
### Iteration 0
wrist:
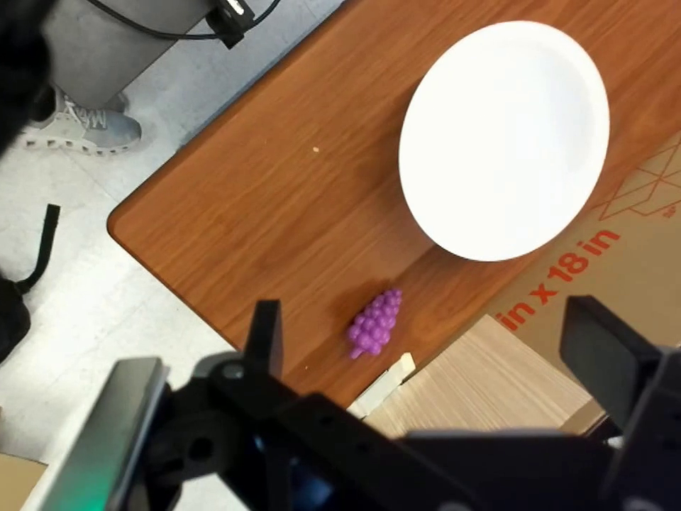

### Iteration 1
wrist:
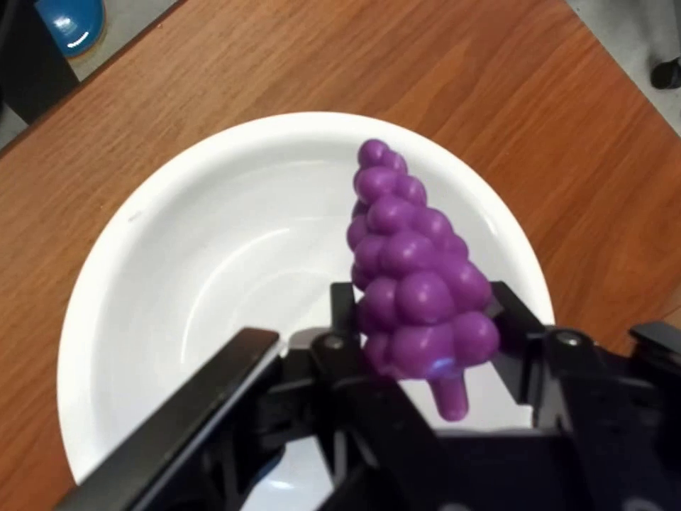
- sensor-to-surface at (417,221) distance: 14.9 centimetres.
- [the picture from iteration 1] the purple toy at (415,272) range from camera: 13.9 centimetres.
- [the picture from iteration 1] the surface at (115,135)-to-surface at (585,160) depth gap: 8.0 centimetres.
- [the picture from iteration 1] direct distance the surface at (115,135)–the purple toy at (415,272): 20.0 centimetres.
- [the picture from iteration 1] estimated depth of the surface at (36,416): 25.3 centimetres.
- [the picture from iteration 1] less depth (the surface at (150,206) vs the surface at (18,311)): The surface at (150,206).
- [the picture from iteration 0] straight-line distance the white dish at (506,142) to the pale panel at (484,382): 24.9 centimetres.
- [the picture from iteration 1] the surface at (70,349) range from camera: 20.2 centimetres.
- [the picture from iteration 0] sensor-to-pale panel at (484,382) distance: 54.2 centimetres.
